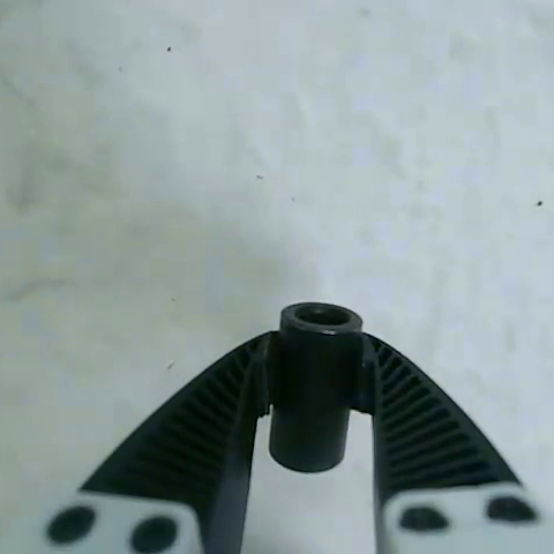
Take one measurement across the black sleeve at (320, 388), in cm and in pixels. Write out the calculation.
Physical size ≈ 4.0 cm
Endpoints: (312, 472), (329, 304)
Size in pixels = √((329 − 312)² + (472 − 304)²) = 169 px
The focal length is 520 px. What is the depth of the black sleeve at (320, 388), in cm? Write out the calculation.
Distance from the camera = focal length × physical size ÷ size in pixels = 520 × 4.0 ÷ 169 = 12.3 cm
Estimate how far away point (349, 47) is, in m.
0.133
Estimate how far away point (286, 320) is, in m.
0.118
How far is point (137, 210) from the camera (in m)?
0.145
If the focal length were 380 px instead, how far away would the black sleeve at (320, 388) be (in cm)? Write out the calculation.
Distance from the camera = focal length × physical size ÷ size in pixels = 380 × 4.0 ÷ 169 = 9.0 cm
